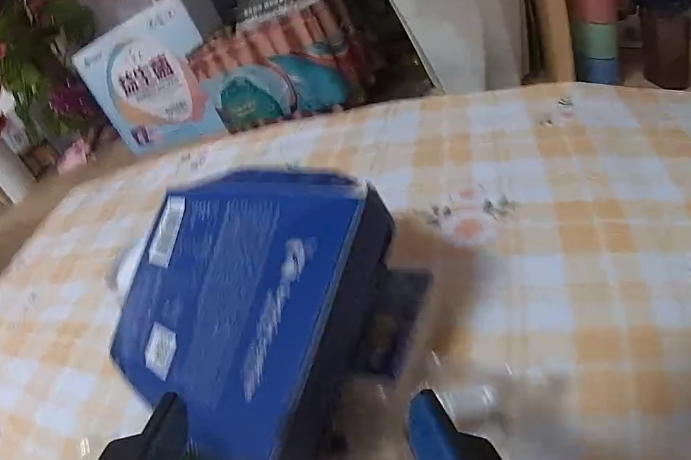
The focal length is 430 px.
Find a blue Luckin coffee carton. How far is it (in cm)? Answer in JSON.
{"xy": [250, 298], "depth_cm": 18.4}
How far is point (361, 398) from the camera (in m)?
0.186
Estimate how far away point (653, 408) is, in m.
0.140
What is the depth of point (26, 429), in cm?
29.3
